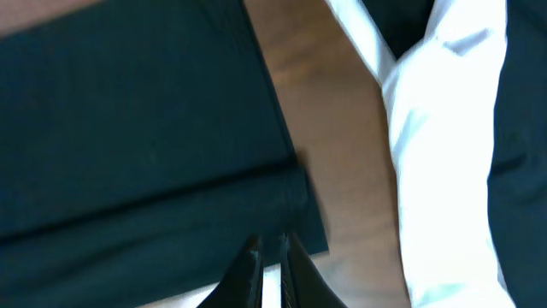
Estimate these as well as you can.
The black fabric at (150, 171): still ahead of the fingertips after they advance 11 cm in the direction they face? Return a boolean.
True
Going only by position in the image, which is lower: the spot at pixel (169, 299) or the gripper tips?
In the image, the spot at pixel (169, 299) appears lower than the gripper tips.
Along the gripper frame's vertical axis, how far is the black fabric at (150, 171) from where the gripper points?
Go 5.8 cm down.
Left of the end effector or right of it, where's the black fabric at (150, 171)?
For the black fabric at (150, 171), it's left.
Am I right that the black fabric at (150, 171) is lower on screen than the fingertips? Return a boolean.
False.
